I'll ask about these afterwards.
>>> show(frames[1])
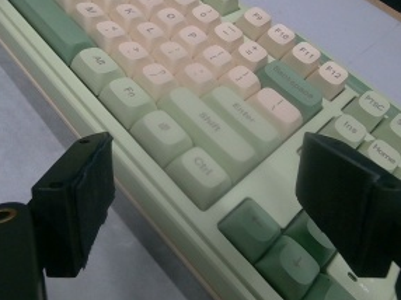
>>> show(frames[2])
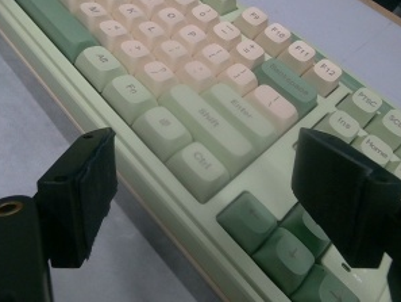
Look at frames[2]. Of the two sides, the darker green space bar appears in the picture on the left.
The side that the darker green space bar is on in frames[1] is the left.
